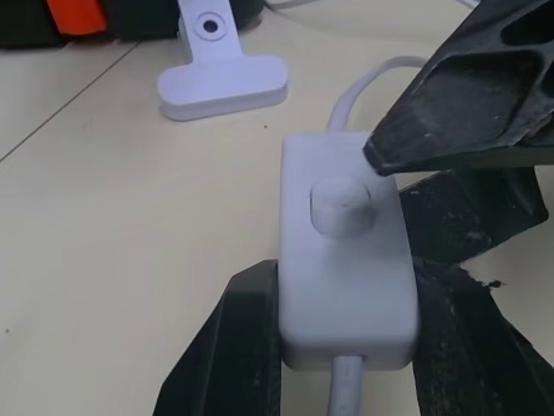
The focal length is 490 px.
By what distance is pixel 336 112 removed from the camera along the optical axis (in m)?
0.126

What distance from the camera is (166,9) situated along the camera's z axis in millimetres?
330

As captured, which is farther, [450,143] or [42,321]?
[42,321]

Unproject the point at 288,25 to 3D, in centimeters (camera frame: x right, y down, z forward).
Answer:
(0.8, -13.1, 35.8)

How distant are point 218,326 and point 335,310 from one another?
0.020 metres

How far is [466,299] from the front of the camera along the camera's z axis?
0.070 m

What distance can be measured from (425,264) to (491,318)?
0.060ft

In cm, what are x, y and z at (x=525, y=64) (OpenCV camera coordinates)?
(3.4, -2.0, 6.6)

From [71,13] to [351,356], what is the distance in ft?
1.056

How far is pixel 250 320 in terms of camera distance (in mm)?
73

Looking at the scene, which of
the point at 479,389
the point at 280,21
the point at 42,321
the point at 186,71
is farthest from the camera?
the point at 280,21

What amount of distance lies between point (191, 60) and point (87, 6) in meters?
0.085

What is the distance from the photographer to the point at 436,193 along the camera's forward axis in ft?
0.426

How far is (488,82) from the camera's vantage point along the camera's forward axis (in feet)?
0.222

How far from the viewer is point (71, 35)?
0.350 metres

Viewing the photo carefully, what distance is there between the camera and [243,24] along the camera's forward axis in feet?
1.177

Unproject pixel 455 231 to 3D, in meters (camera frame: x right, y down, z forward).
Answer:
(0.047, 0.006, 0.126)

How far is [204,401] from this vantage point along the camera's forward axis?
62 mm

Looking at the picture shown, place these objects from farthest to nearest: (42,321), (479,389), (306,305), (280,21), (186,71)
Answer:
(280,21) > (186,71) > (42,321) > (306,305) > (479,389)

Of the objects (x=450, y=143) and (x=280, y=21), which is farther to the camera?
(x=280, y=21)

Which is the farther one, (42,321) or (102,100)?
(102,100)

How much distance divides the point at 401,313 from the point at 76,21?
0.324m

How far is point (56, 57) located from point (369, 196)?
0.315 metres
